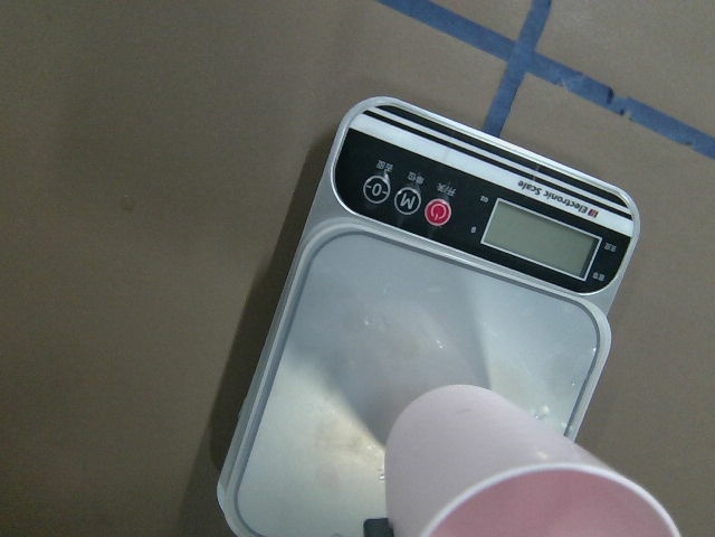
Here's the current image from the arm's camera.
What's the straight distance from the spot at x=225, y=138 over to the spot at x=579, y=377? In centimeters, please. 19.3cm.
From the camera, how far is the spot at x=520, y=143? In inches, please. 9.9in.
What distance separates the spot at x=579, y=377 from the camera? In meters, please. 0.235m.
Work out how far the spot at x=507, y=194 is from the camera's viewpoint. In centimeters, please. 23.4cm.
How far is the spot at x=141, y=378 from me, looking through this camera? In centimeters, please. 24.8cm.
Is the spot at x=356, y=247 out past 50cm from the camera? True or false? False.
